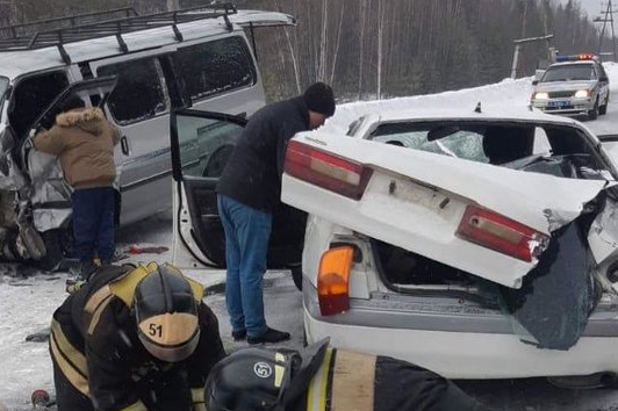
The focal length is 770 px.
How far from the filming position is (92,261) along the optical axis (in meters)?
6.52

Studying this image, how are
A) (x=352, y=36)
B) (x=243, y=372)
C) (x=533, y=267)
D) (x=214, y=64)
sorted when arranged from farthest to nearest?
(x=352, y=36) > (x=214, y=64) > (x=533, y=267) > (x=243, y=372)

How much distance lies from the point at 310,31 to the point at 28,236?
36.5 metres

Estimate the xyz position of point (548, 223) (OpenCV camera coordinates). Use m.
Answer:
(0.99, 0.08, 3.26)

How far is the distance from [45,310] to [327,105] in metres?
2.80

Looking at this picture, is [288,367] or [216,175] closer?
[288,367]

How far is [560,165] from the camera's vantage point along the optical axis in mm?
4653

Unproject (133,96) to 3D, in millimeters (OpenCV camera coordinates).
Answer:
(-1729, -1069, 7449)

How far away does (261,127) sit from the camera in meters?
4.81

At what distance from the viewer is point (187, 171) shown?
216 inches

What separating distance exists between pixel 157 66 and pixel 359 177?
4.83 m

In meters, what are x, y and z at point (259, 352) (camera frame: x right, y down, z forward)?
(-0.13, 0.40, 2.07)

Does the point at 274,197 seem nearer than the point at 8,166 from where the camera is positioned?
Yes

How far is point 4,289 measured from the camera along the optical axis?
6.35 meters

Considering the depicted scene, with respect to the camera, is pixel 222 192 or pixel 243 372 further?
pixel 222 192

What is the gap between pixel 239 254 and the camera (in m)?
4.97

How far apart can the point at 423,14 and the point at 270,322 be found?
171 feet

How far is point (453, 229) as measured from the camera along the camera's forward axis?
130 inches

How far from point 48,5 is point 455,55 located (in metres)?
37.4

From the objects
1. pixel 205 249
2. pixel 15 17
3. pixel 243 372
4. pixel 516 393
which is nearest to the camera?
pixel 243 372

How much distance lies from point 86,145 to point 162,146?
4.53ft

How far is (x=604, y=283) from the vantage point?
11.7 feet

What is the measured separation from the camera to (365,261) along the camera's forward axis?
11.8 ft
